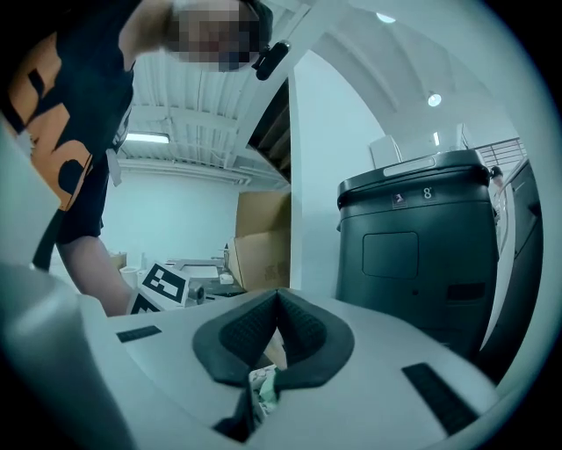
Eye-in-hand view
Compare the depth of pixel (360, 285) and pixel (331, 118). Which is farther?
Pixel (331, 118) is further away.

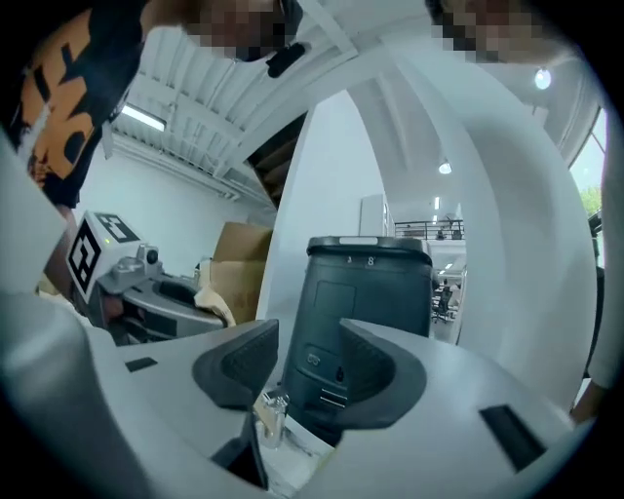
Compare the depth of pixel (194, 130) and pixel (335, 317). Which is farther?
Pixel (194, 130) is further away.

